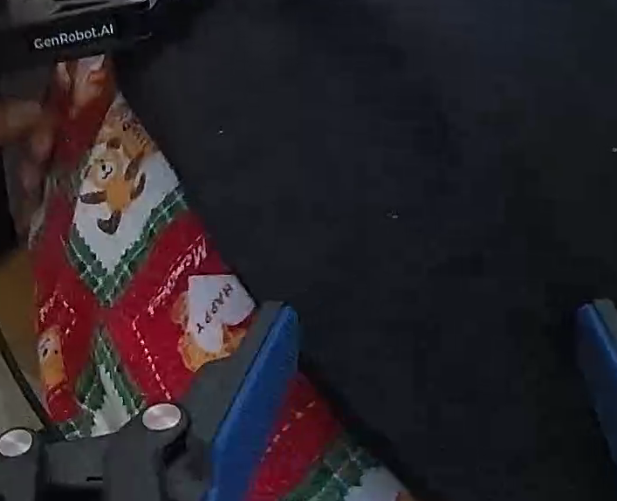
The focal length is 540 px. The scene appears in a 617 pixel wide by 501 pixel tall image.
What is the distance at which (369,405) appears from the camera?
122 millimetres

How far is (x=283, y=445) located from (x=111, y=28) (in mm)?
162

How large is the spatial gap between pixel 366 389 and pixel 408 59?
0.09 meters

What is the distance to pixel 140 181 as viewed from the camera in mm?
203

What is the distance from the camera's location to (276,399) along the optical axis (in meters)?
0.11

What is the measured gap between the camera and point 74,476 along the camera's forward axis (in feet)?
0.24

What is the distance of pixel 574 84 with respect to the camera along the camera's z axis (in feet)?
0.40

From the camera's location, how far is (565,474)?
95 millimetres

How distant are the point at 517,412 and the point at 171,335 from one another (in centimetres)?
10.8

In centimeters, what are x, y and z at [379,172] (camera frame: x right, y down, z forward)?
(1.9, -2.1, 14.1)

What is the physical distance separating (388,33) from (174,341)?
0.387ft

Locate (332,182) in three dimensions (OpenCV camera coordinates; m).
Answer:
(0.006, -0.019, 0.147)

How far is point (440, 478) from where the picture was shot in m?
0.11

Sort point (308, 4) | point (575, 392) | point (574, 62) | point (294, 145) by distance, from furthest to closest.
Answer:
point (308, 4)
point (294, 145)
point (574, 62)
point (575, 392)

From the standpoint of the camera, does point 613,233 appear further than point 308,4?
No

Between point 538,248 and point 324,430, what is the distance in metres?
0.07

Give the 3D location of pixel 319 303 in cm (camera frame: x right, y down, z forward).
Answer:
(0.3, 1.3, 13.7)

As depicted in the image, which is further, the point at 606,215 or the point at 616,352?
the point at 606,215

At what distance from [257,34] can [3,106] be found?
0.12 metres

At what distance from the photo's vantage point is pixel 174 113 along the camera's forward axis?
0.618ft

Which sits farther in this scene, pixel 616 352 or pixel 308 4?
pixel 308 4

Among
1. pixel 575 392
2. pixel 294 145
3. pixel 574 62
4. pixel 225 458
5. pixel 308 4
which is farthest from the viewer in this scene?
pixel 308 4

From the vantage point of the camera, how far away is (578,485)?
3.66 inches
